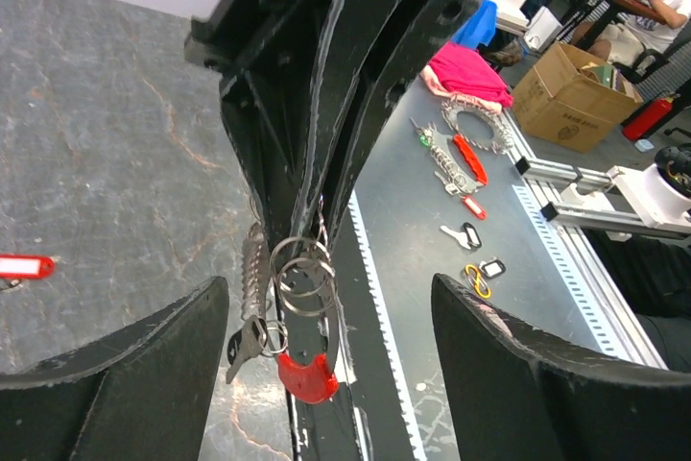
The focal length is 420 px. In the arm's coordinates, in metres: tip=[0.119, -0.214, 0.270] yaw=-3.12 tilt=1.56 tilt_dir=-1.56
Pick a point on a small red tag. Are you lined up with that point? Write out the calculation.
Small red tag: pixel (8, 266)
Spot straight below the gripper: (317, 298)
Gap right in the picture ~ -0.207 m
Gap up in the picture ~ 0.124 m
Picture right, in the arm's axes = (cos(yaw), sin(yaw)) = (cos(-3.12), sin(-3.12)) = (-1.000, -0.022)
Picture up, in the arm's axes = (-sin(yaw), cos(yaw)) = (0.022, -1.000)
Move = gap right * picture right + gap up * picture up = -0.207 * (-1.000, -0.022) + 0.124 * (0.022, -1.000) = (0.210, -0.119) m
Target = tip + move = (0.119, -0.214) + (0.210, -0.119) = (0.329, -0.333) m
Length of the move = sqrt(0.210**2 + (-0.119)**2) = 0.241 m
Lined up (within 0.02 m)? 0.241 >= 0.02, so no
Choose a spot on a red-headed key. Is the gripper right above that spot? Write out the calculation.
Red-headed key: pixel (310, 381)
Spot straight below the gripper: (317, 298)
Gap right in the picture ~ 0.009 m
Gap up in the picture ~ -0.019 m
Picture right, in the arm's axes = (cos(yaw), sin(yaw)) = (cos(-3.12), sin(-3.12)) = (-1.000, -0.022)
Picture up, in the arm's axes = (-sin(yaw), cos(yaw)) = (0.022, -1.000)
Move = gap right * picture right + gap up * picture up = 0.009 * (-1.000, -0.022) + (-0.019) * (0.022, -1.000) = (-0.009, 0.019) m
Target = tip + move = (0.119, -0.214) + (-0.009, 0.019) = (0.110, -0.195) m
Length of the move = sqrt((-0.009)**2 + 0.019**2) = 0.021 m
Lined up (within 0.02 m)? 0.021 >= 0.02, so no
